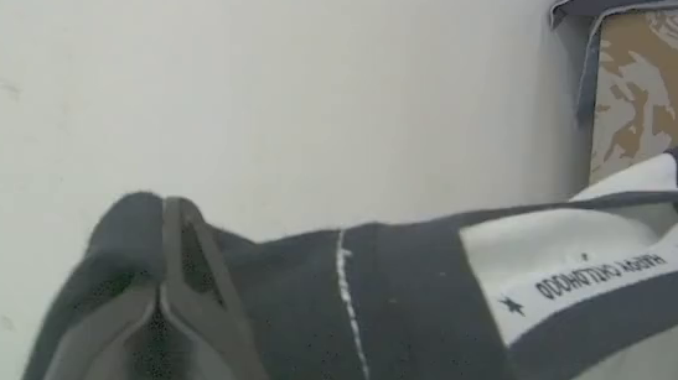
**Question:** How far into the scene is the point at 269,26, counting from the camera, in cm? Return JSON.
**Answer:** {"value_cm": 67.6}

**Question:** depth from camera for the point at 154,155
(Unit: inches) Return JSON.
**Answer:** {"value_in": 23.3}

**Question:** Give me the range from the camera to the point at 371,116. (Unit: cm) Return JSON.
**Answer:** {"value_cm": 80.2}

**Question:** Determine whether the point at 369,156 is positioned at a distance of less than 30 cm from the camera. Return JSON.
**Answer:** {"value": false}

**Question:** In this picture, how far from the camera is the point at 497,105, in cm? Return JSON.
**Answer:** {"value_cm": 97.9}

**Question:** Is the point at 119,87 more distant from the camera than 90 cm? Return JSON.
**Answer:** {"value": false}

